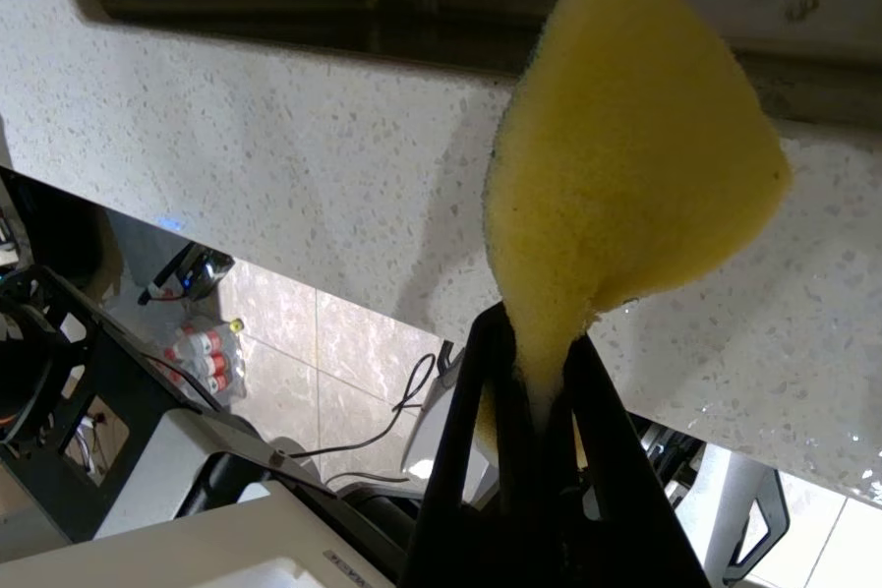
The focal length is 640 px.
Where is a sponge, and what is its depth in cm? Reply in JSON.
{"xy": [641, 177], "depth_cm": 10.0}
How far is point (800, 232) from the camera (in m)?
0.176
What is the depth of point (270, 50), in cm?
26.4
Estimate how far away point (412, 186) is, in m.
0.245
